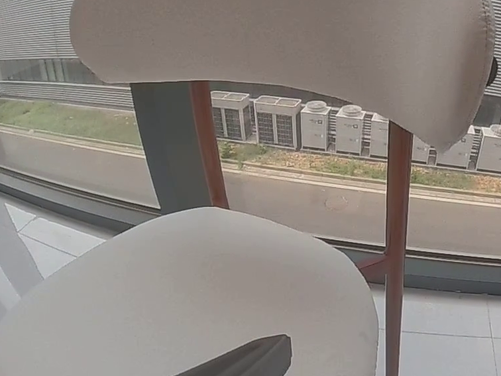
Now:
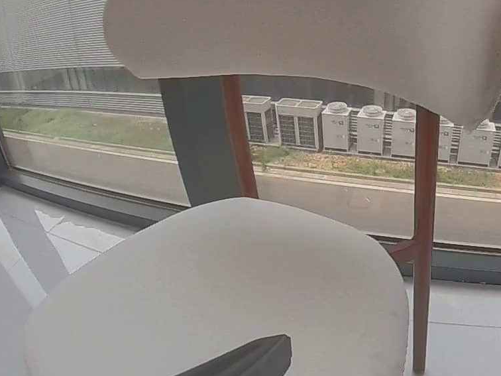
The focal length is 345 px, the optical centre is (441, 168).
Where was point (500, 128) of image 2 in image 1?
[479, 131]
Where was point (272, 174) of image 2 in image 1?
[248, 172]
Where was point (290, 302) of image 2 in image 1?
[259, 319]
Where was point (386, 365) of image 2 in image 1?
out of view
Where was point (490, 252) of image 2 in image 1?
[466, 259]
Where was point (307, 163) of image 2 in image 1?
[285, 162]
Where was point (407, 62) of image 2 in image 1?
[380, 75]
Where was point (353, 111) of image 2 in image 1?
[332, 110]
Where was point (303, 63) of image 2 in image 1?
[275, 72]
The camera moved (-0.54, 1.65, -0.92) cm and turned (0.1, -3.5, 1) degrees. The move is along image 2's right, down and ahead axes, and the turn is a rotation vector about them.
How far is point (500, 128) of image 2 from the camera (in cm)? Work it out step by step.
Match in image 1: (479, 131)
Lens distortion: small
With the camera's turn undone = (479, 131) rotated by (-0.1, 3.5, -1) degrees = (500, 130)
Shift in y = 130 - 128 = 2 px, too small to triangulate
Depth ≈ 82.2 cm
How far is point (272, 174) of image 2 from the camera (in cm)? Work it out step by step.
Match in image 1: (248, 172)
Lens distortion: too large to triangulate
Depth ≈ 88.1 cm
